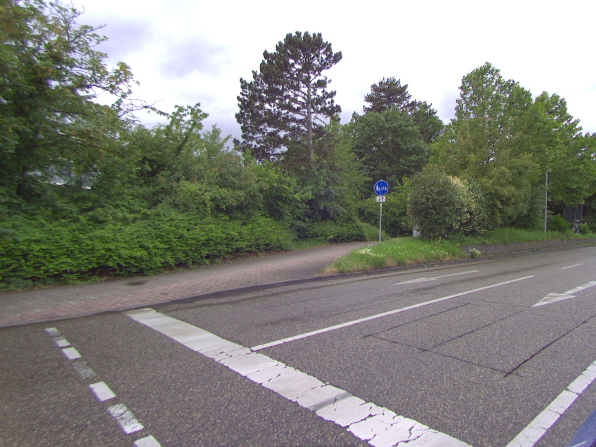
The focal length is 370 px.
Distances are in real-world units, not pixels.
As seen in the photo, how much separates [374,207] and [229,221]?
20933mm

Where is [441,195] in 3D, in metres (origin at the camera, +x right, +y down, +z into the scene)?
(6.24, -1.19, 15.77)

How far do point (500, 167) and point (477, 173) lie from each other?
2778 mm

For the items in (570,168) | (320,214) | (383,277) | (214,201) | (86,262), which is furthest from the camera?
(570,168)

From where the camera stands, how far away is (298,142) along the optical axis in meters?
23.4

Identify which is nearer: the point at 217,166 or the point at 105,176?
the point at 105,176

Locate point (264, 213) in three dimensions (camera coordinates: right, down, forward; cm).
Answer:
(-154, -45, 1721)

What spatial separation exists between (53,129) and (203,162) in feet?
18.2

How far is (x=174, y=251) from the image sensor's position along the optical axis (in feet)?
37.5

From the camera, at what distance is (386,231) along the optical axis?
32.8m

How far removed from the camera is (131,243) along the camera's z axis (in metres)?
10.3

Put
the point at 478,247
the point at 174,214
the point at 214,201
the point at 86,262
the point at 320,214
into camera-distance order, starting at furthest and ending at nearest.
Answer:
the point at 320,214
the point at 478,247
the point at 214,201
the point at 174,214
the point at 86,262

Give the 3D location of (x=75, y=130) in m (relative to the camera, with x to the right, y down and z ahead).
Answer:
(-5.25, -2.12, 8.98)

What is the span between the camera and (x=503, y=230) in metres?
22.6

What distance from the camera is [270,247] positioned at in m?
17.0

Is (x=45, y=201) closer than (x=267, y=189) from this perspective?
Yes

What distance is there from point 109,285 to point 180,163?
307 inches

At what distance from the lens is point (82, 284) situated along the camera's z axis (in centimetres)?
867

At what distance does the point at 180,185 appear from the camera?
12.6 meters

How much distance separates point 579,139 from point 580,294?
81.0 ft

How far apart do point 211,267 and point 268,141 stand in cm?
1351

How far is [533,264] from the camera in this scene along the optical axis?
13.7 metres

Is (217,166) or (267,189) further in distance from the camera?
(267,189)
